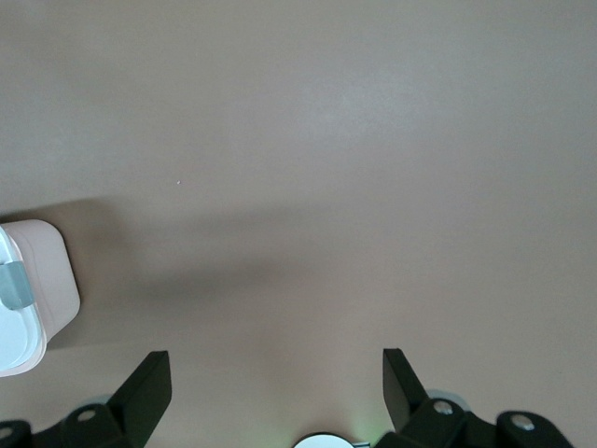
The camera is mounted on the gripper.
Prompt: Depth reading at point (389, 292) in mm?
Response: 645 mm.

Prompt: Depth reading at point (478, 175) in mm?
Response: 598 mm.

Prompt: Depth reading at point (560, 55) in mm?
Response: 556 mm.

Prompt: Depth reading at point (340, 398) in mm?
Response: 693 mm.

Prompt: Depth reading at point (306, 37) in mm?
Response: 560 mm.

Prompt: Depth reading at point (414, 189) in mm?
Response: 605 mm.

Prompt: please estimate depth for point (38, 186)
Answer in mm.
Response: 619 mm.

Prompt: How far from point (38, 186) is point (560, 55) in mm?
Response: 881 mm.

